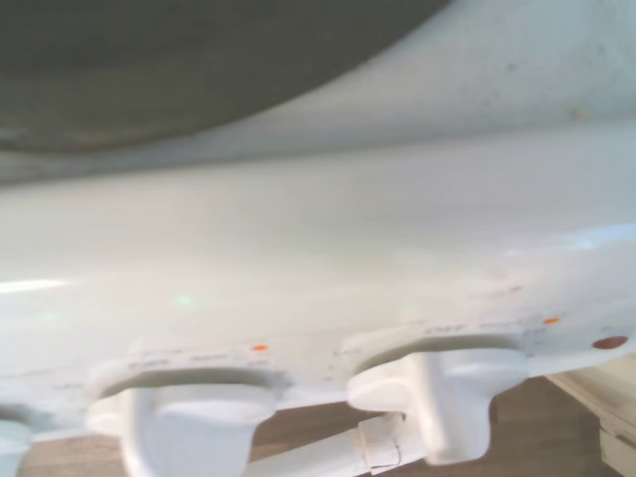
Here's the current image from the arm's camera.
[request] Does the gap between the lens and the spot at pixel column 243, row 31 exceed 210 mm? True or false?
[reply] false
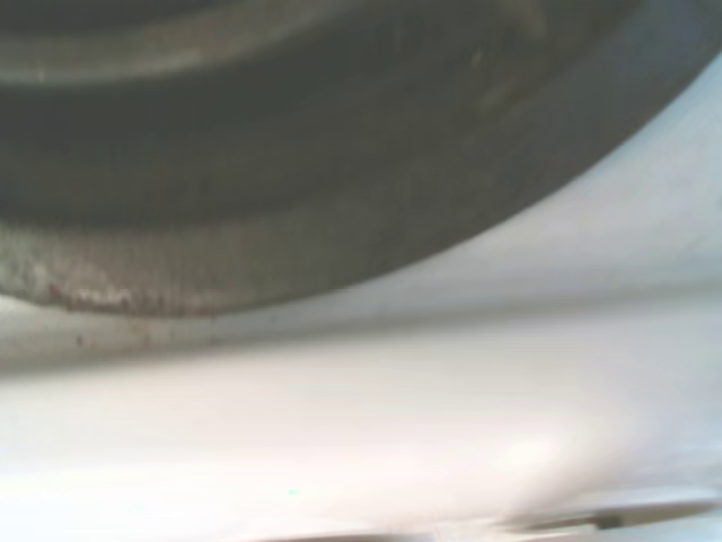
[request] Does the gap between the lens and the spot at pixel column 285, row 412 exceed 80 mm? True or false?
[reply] true
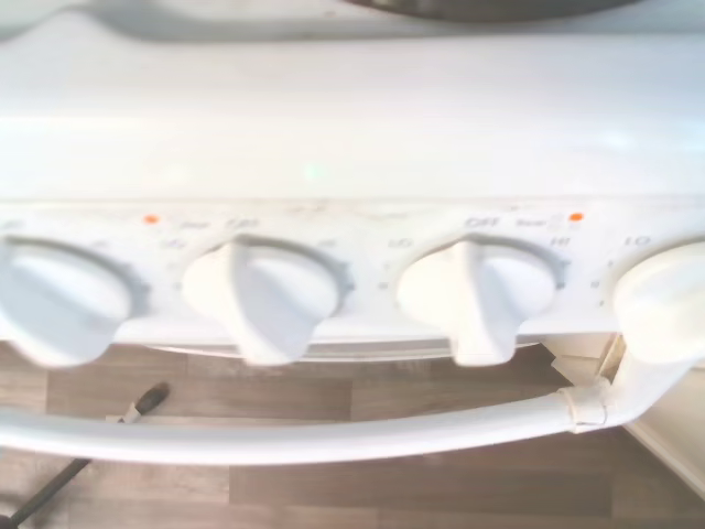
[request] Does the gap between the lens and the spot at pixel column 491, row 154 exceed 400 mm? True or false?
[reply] false
